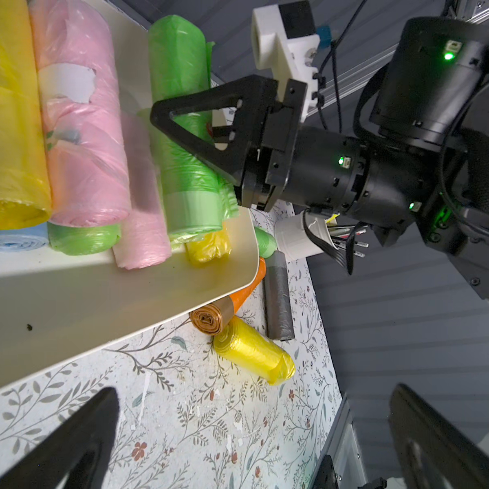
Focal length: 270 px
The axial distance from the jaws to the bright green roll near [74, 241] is 4.6 in.
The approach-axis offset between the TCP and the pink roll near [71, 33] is 5.6 in.
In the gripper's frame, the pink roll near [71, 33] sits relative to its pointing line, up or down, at 4.7 in up.
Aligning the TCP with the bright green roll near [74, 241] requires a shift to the left.
